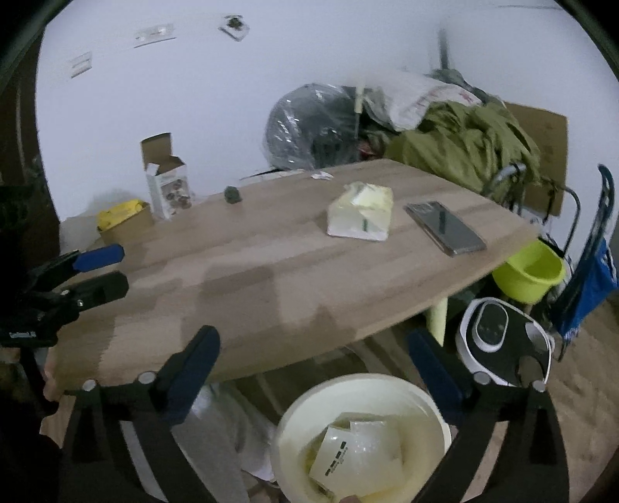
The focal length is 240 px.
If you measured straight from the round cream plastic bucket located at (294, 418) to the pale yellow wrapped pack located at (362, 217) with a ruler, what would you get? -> approx 29.5 centimeters
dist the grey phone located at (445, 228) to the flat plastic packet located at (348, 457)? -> Best guess: 39.5 centimeters.
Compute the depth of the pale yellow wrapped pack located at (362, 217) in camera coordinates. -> It's roughly 32.8 centimeters from the lens.
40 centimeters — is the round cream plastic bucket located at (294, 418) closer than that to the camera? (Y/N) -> Y
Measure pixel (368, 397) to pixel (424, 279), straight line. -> About 20.7 centimeters, straight-line.
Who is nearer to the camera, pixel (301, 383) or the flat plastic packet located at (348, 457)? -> The flat plastic packet located at (348, 457) is closer to the camera.
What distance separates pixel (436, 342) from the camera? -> It's 8.9 centimeters away.
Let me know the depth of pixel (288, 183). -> It's roughly 62.6 centimeters from the lens.
